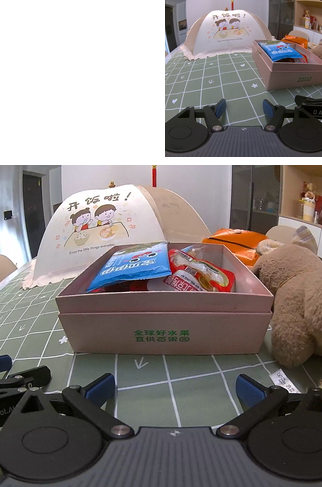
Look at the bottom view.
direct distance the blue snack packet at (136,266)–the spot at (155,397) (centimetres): 13.3
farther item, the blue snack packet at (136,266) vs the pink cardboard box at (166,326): blue snack packet
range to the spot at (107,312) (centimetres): 15.2
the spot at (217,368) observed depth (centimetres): 15.9
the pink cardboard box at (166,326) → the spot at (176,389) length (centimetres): 5.4
